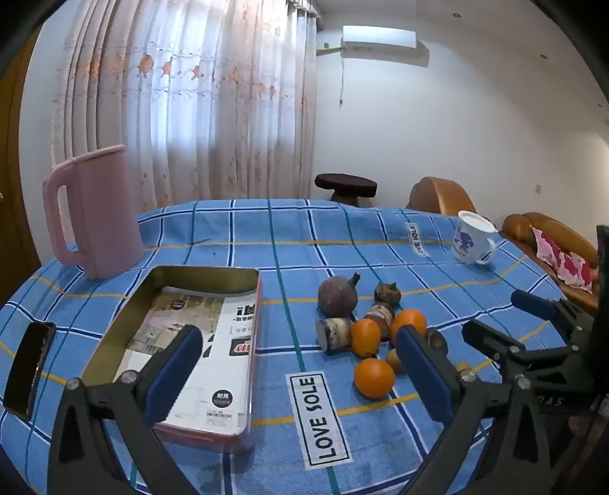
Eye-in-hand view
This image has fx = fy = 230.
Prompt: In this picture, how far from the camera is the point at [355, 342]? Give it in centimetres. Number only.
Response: 21.9

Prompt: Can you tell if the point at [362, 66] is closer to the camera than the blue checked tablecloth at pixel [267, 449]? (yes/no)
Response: no

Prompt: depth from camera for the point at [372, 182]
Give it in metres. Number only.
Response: 2.077

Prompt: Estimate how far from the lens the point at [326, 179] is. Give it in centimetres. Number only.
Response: 204.1

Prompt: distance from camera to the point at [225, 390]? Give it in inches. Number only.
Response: 7.0

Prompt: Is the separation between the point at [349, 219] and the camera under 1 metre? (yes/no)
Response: yes

